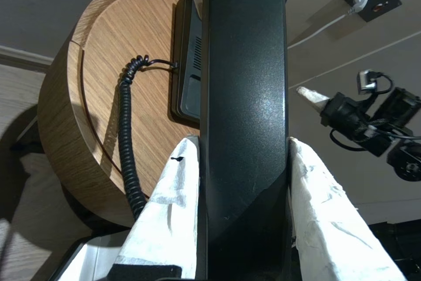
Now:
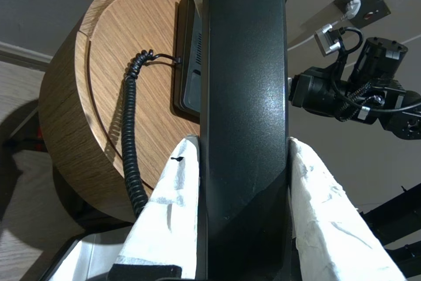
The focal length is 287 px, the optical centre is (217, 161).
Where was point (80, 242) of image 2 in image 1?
[86, 245]
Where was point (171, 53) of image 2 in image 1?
[168, 57]
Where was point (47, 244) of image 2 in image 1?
[55, 245]
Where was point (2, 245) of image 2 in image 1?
[13, 246]
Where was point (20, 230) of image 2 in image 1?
[29, 232]
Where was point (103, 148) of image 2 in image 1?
[98, 160]
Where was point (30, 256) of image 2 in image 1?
[40, 257]
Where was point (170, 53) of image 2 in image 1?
[168, 58]
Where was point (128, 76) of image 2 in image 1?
[122, 81]
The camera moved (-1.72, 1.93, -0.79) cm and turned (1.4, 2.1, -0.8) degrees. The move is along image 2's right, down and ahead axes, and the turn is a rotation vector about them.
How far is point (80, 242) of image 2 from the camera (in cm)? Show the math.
Match in image 1: (86, 245)
Lens distortion: small
With the camera's turn undone = (86, 245) rotated by (-1.4, -2.1, 0.8) degrees = (71, 252)
Parallax in y = 252 - 242 = 10 px
Pixels from centre = 252 - 161 = 91 px
Depth = (focal length · move down - pixels from centre · move ahead) / parallax = (287 · 1.93 - 91 · (-0.79)) / 10 = (553.91 - (-71.89)) / 10 = 625.8 / 10 = 62.6 cm
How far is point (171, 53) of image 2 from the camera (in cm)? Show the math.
Match in image 1: (168, 57)
Lens distortion: small
With the camera's turn undone = (168, 57) rotated by (-1.4, -2.1, 0.8) degrees = (159, 63)
Parallax in x = 159 - 171 = -12 px
Pixels from centre = 159 - 217 = -58 px
Depth = (focal length · move right - pixels from centre · move ahead) / parallax = (287 · (-1.72) - (-58) · (-0.79)) / (-12) = (-493.64 - 45.82) / (-12) = -539.46 / (-12) = 45.0 cm
